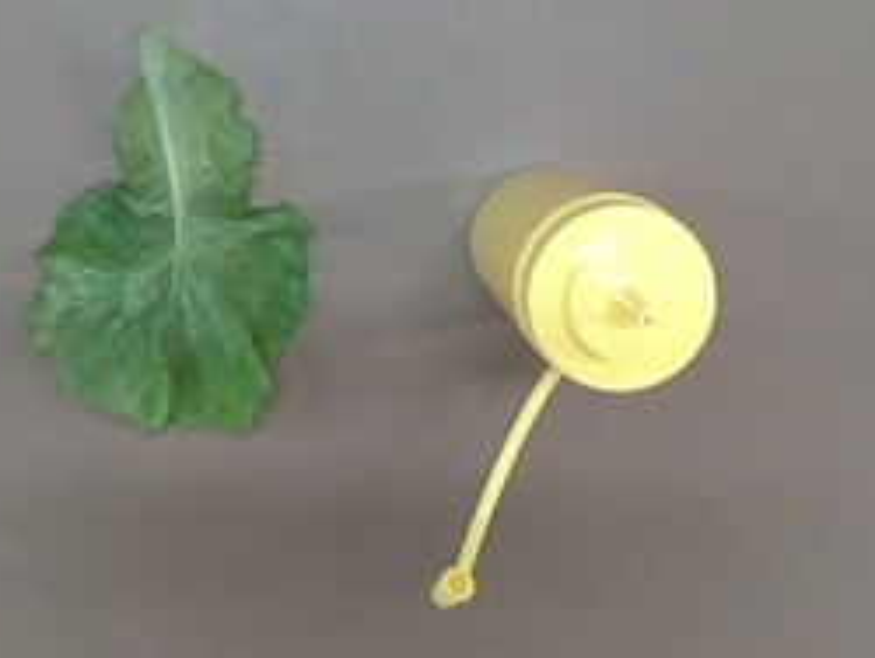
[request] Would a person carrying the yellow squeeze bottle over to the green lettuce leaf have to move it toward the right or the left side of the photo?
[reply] left
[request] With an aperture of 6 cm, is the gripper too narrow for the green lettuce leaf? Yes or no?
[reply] yes
